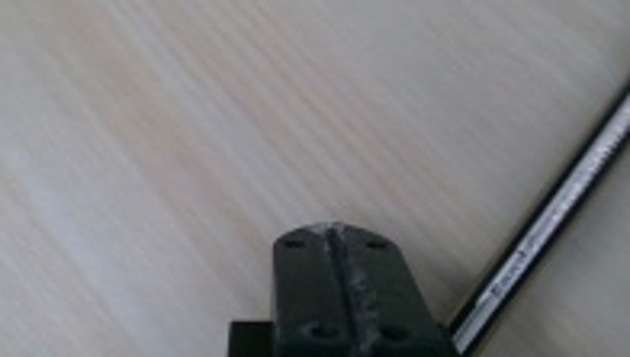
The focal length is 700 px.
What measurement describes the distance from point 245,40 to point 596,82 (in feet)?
0.195

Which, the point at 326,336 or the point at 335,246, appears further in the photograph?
the point at 335,246

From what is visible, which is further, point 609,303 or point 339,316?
point 609,303

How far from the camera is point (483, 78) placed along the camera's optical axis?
0.397ft

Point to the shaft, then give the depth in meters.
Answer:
(621, 133), 0.114 meters

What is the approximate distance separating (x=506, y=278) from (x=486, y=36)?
0.041m

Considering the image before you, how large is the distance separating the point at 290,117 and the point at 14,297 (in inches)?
2.32

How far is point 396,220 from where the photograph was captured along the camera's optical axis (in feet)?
0.383

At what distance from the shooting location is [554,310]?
111 mm

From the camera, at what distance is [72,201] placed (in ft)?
0.405

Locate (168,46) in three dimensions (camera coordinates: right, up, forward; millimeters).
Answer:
(-27, 24, 129)

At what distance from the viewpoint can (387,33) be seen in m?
0.125

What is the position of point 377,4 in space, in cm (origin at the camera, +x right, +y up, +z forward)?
(1.1, 3.0, 12.6)

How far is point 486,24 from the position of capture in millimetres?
123

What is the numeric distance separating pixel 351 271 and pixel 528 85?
0.053m

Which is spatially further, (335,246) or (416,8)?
(416,8)

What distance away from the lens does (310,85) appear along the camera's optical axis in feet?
0.407

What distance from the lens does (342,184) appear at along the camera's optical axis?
4.68 inches
